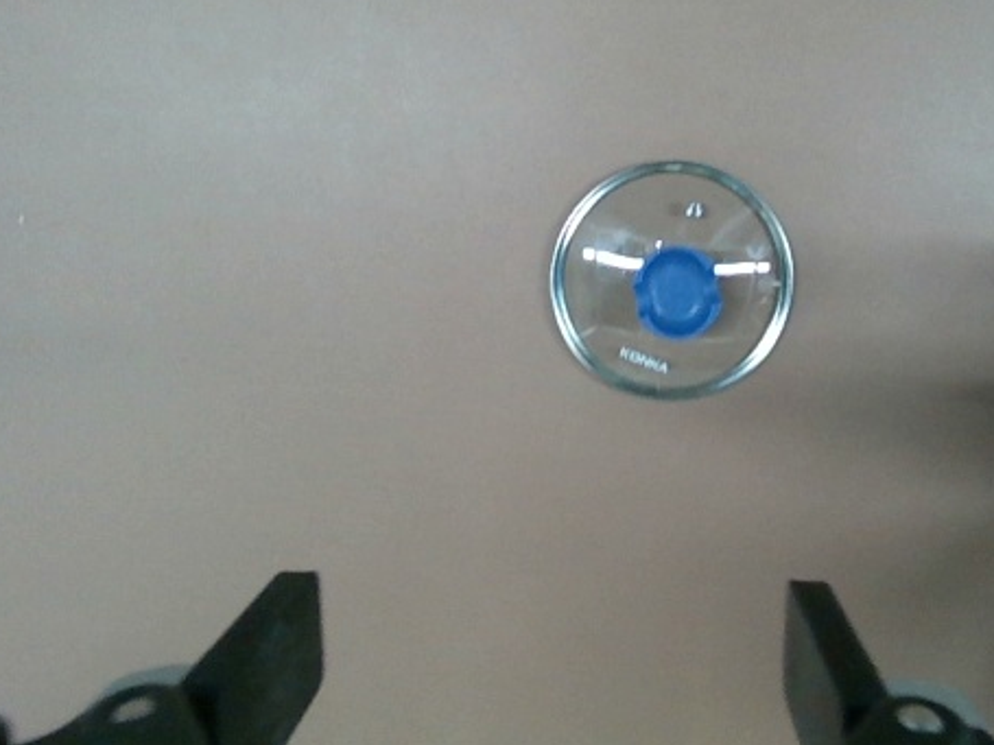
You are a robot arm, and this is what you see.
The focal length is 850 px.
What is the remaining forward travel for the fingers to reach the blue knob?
Approximately 40.0 centimetres
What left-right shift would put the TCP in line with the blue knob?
Right 5.5 centimetres
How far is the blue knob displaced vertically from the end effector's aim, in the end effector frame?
Up 4.7 centimetres
